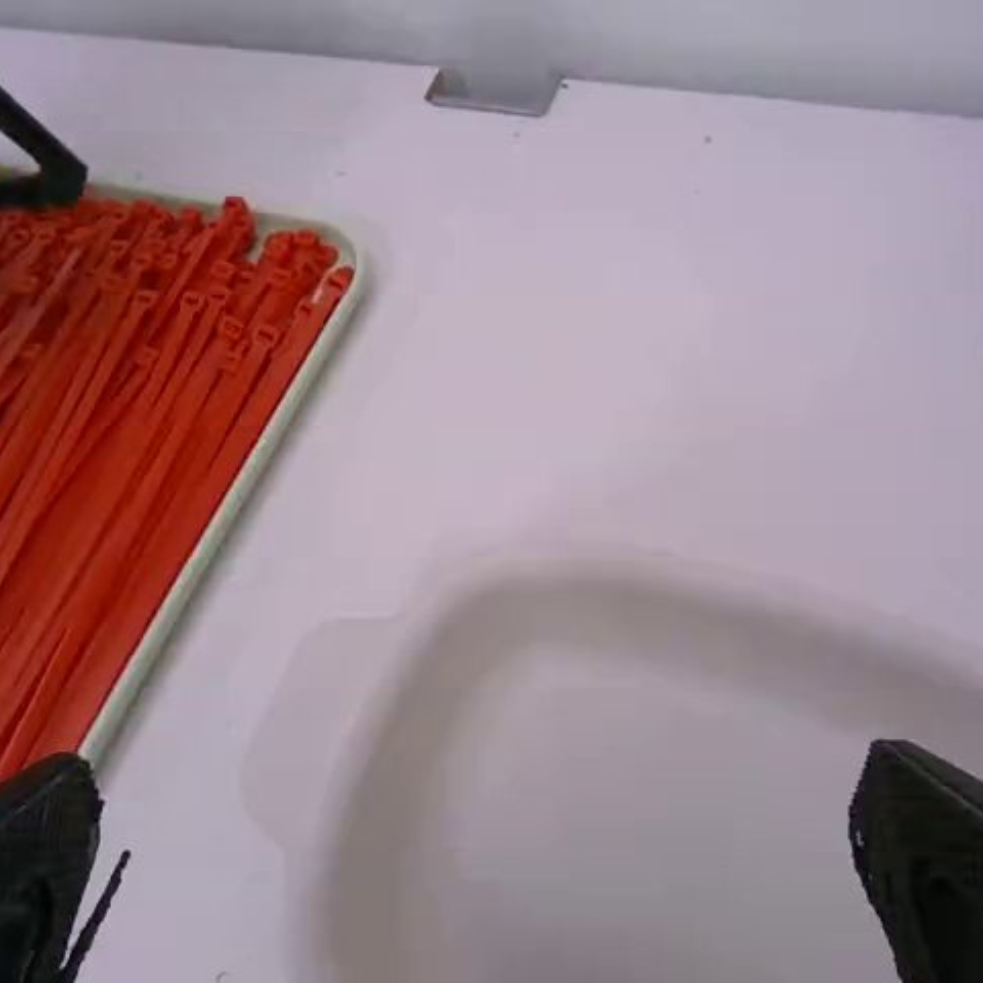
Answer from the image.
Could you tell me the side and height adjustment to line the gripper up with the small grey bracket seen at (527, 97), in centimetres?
2.4 cm to the right and 8.0 cm up.
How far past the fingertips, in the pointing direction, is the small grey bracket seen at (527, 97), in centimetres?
Roughly 37.7 cm.
